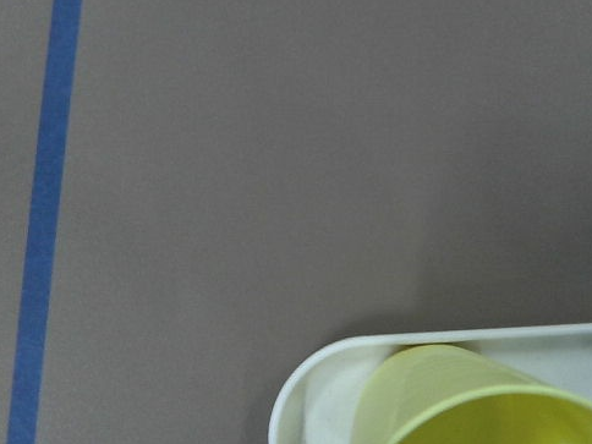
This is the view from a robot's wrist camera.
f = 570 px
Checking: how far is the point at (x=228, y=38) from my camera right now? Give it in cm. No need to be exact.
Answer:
20
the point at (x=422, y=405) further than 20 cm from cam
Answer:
No
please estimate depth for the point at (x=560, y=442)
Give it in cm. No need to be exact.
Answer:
17
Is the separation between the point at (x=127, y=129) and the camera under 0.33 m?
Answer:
Yes
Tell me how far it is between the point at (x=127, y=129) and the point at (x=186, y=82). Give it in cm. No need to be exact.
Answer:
3
